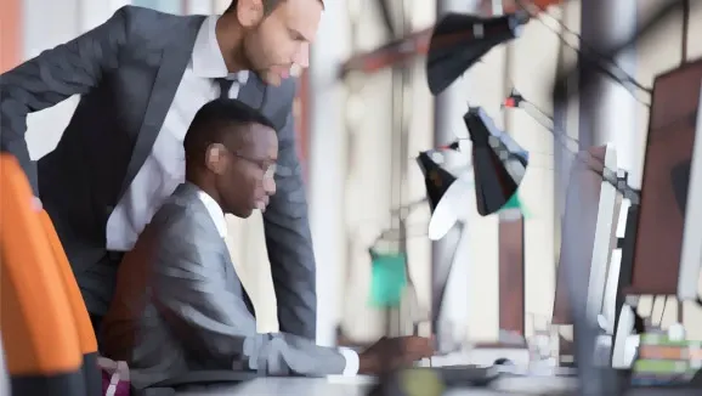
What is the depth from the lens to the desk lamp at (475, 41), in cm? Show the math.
Edge pixels: (429, 89), (530, 15)
True span across the line of sight ≈ 26.7 cm
Span in the image = sqrt((530 - 429)^2 + (89 - 15)^2) = 125 px
Focal length ≈ 1870 px
Depth = focal length * true span / span in the image = 1870 * 26.7 / 125 = 399.4 cm
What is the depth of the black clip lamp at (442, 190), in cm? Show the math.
Edge pixels: (427, 150), (440, 239)
True span across the line of sight ≈ 19.2 cm
Span in the image = sqrt((440 - 427)^2 + (239 - 150)^2) = 90 px
Depth = focal length * true span / span in the image = 1870 * 19.2 / 90 = 398.9 cm
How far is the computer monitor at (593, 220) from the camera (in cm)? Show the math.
Edge pixels: (592, 147), (572, 324)
True span across the line of sight ≈ 37.1 cm
Span in the image = sqrt((592 - 572)^2 + (324 - 147)^2) = 178 px
Depth = focal length * true span / span in the image = 1870 * 37.1 / 178 = 389.8 cm
